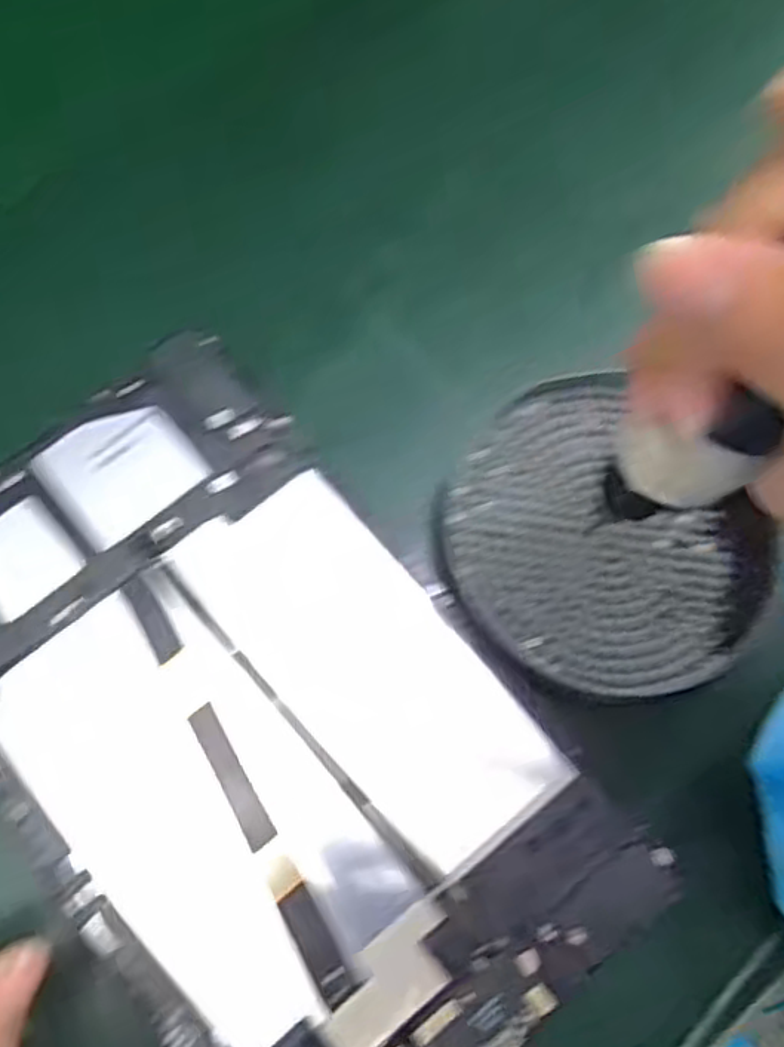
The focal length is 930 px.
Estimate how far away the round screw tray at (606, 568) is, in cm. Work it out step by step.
Edges: (485, 429), (728, 668)
True size ≈ 11.8 cm
Size in the image = sqrt((728 - 485)^2 + (668 - 429)^2) = 341 px
Distance from the camera = focal length * true size / size in the image = 930 * 11.8 / 341 = 32.2 cm
